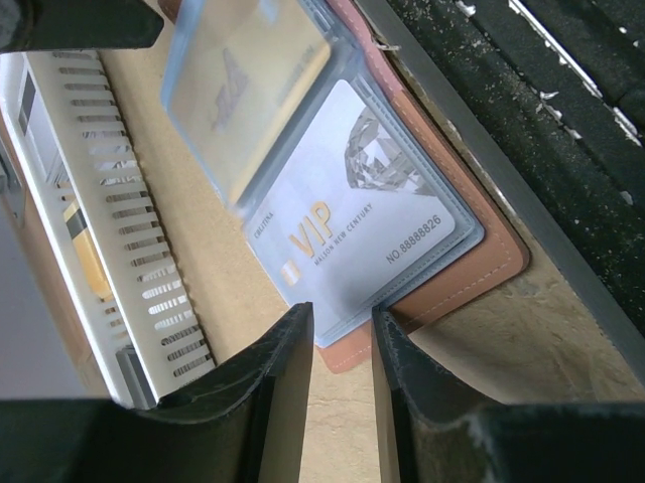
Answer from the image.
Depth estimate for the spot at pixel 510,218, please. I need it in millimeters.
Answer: 110 mm
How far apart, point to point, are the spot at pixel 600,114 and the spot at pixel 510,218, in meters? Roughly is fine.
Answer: 0.03 m
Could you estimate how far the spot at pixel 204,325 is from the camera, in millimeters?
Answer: 273 mm
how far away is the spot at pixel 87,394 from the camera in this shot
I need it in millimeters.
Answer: 653 mm
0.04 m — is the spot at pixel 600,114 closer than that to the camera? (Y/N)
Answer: N
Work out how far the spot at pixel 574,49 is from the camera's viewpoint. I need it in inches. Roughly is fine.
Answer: 3 in
